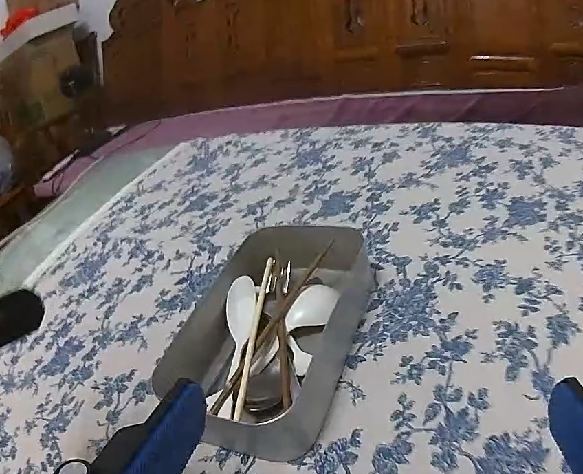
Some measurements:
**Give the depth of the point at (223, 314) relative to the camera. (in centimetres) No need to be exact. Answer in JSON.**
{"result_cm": 38}

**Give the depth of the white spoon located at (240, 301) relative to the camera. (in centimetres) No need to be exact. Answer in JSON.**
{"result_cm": 38}

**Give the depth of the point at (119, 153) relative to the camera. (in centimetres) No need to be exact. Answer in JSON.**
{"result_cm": 151}

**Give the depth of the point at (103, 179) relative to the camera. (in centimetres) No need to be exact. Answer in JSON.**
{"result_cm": 91}

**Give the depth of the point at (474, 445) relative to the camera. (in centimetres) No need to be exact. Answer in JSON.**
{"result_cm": 23}

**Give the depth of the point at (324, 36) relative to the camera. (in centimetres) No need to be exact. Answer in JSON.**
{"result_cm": 133}

